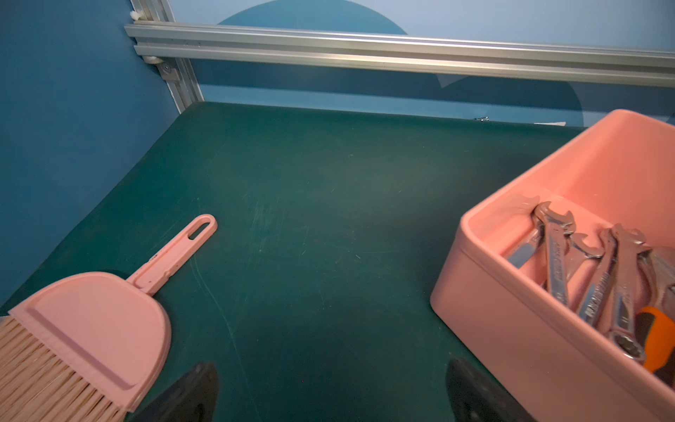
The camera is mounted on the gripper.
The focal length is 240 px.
Query: How far should the hand move laterally to line up with the salmon-pink rectangular plastic storage box at (512, 329)?
Result: right by 90 mm
Query: Approach-axis distance from fingertips to the salmon-pink rectangular plastic storage box at (512, 329), please.
Result: about 20 mm
Query: Give me the range from the camera to the pink plastic hand brush at (91, 329).
Result: about 158 mm
